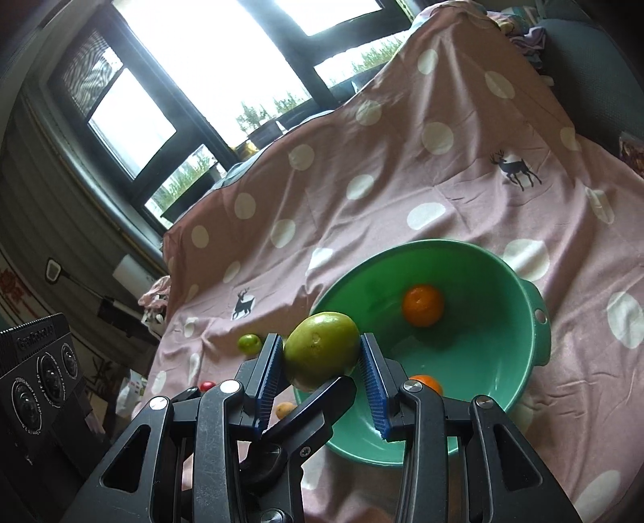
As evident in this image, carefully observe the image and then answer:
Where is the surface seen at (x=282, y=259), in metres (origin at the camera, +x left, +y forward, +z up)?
(0.083, 0.525, 0.036)

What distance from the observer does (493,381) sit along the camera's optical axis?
0.166 m

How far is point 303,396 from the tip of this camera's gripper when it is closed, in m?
0.088

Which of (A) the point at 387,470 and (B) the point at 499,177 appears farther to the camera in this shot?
(B) the point at 499,177

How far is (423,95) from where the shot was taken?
0.387 m

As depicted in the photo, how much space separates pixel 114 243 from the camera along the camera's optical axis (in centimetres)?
104.0

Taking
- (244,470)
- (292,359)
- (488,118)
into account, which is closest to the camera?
(244,470)

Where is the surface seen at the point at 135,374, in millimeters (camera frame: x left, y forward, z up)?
(918, 902, -484)

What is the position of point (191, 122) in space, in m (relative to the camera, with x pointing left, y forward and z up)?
(0.640, 0.931, 0.761)

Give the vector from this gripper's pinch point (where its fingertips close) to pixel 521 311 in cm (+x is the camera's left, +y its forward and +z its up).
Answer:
(-14.8, 1.1, 1.0)

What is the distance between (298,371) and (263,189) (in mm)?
581

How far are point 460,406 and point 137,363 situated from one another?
8.090 feet

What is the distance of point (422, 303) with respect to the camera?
9.13 inches

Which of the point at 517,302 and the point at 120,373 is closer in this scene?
the point at 517,302

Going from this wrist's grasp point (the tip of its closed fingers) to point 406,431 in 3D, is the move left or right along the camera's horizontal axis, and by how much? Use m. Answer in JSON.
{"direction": "right", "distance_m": 0.026}

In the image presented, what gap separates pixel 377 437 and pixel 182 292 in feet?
2.517

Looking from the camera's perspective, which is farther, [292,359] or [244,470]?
[292,359]

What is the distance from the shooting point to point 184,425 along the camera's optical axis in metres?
0.063

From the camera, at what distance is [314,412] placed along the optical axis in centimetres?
8.7

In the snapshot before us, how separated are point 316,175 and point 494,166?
387 mm

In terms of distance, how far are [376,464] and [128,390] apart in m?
1.223

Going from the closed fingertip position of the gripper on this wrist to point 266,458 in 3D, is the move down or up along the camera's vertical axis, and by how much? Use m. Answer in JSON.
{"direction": "down", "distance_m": 0.024}

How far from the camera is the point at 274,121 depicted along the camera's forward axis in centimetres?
113.0

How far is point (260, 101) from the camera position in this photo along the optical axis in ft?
3.416

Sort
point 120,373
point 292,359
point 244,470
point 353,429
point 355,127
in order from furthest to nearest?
point 120,373 → point 355,127 → point 353,429 → point 292,359 → point 244,470

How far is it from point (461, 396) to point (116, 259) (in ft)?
5.420

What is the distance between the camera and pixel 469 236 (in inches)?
11.37
